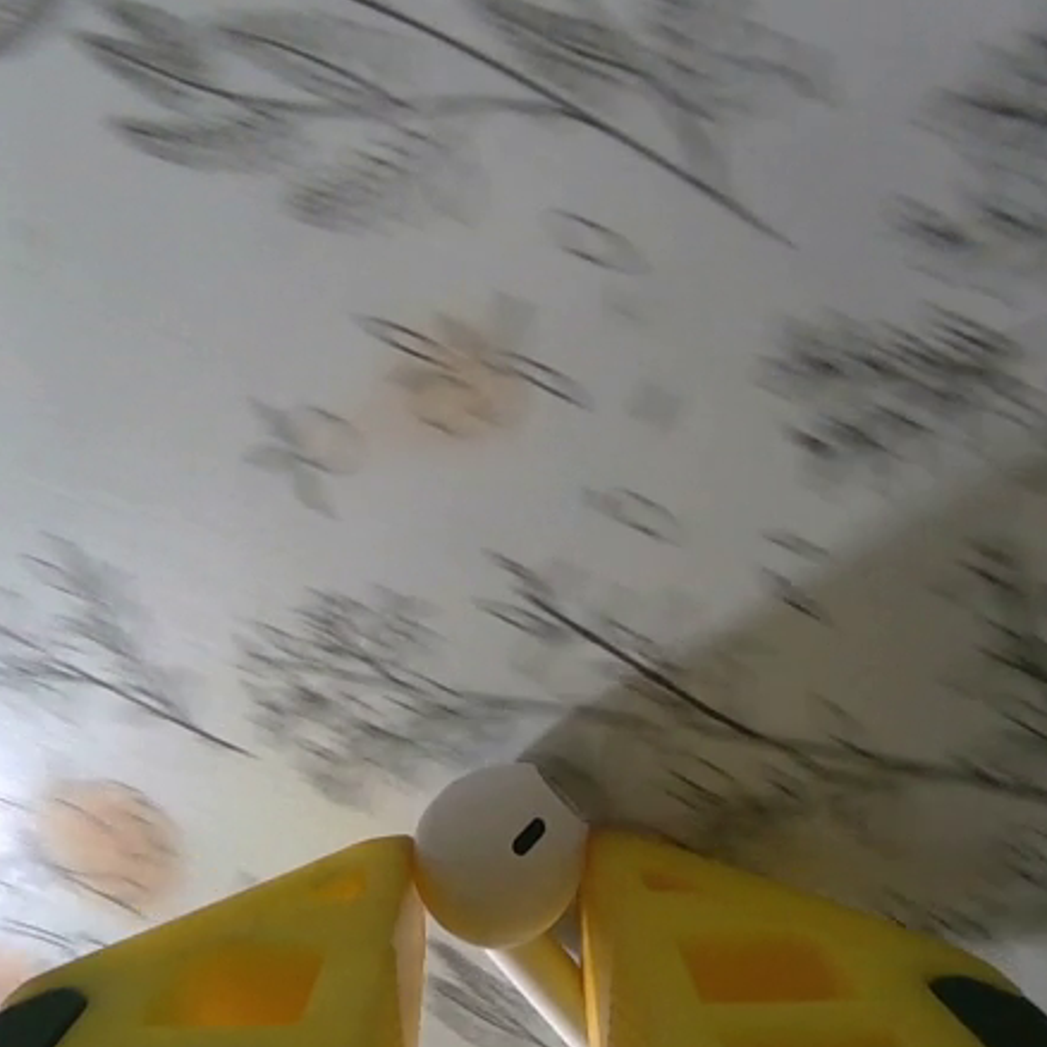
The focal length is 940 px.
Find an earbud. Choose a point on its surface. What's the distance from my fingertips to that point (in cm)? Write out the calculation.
Where the fingertips would meet: at (504, 883), depth ≈ 9.3 cm
Earbud: at (498, 840), depth ≈ 8.7 cm
Forward = object depth − fingertip depth = 8.7 − 9.3 = -0.6 cm
Right of the fingertips ≈ -0.1 cm
Down from the fingertips ≈ -0.7 cm
Straight-line distance = √(forward² + right² + down²) = √((-0.6)² + (-0.1)² + (-0.7)²) = 0.9 cm
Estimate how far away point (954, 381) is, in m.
0.07
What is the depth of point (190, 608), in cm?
9.7
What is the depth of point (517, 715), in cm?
9.1
